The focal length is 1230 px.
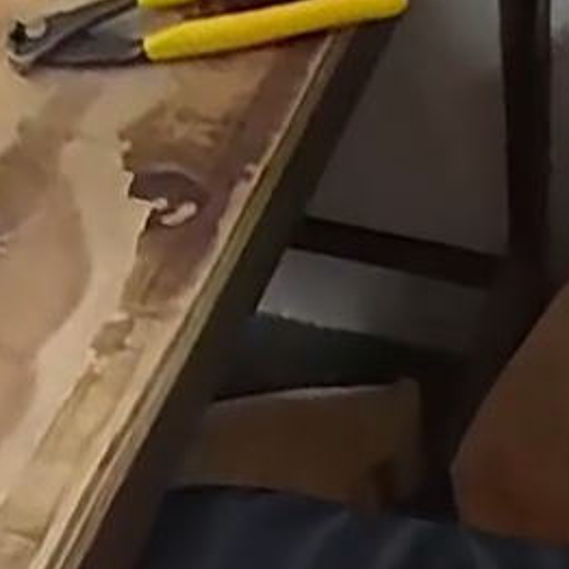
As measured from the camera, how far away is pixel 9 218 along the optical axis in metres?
0.480

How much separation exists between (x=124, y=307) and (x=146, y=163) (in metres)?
0.068

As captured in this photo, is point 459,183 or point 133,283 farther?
point 459,183

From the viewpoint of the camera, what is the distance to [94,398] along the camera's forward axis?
1.387 ft

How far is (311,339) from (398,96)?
35.5cm

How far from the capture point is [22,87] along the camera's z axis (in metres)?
0.520

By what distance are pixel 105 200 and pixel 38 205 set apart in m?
0.027

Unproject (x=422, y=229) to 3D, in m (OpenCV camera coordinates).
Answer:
(0.123, -0.049, 1.108)

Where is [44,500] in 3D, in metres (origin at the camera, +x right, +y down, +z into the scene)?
(-0.079, 0.071, 0.402)

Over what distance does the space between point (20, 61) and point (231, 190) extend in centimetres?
11.4

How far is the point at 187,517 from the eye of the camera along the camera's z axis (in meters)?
0.473

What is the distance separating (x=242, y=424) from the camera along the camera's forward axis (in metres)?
1.206

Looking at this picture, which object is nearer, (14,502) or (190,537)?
(14,502)

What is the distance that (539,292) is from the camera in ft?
3.651

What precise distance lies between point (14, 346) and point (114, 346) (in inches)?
1.51

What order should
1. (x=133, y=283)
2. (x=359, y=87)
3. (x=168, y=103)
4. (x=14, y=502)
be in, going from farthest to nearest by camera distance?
(x=359, y=87) > (x=168, y=103) > (x=133, y=283) > (x=14, y=502)

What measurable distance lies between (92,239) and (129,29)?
4.17 inches

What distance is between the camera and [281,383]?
1.211 m

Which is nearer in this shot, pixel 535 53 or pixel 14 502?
pixel 14 502

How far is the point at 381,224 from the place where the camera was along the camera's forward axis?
111.4 centimetres

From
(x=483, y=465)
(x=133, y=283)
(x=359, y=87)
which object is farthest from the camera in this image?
(x=359, y=87)

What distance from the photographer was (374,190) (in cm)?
108.5

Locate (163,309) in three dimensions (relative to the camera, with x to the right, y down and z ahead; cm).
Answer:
(-4.3, 0.9, 44.1)
